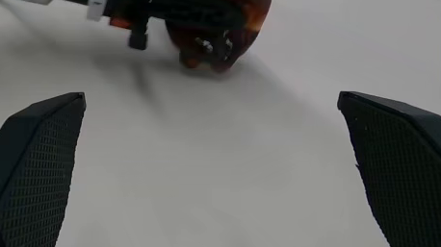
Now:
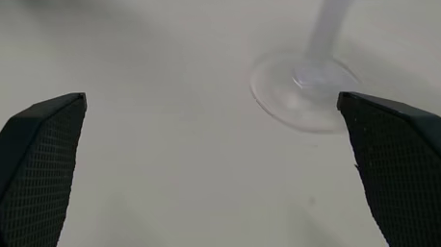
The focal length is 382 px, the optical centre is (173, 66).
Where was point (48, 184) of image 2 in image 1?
on the gripper
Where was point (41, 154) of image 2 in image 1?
on the gripper
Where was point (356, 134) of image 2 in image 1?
on the gripper
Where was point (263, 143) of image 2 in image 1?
[215, 241]
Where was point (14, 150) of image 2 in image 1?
on the gripper
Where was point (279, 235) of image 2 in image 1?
out of view
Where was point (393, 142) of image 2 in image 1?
on the gripper
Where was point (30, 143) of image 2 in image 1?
on the gripper
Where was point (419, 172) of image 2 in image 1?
on the gripper
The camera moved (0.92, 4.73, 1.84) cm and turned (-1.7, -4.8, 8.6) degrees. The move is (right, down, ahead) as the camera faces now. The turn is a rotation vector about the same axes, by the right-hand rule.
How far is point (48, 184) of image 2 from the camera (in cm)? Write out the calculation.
Match in image 1: it moves with the camera, so can't triangulate
Depth by eye: about 7.5 cm
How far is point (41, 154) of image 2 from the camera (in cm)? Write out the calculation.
Match in image 1: it moves with the camera, so can't triangulate
Depth by eye: about 7.2 cm
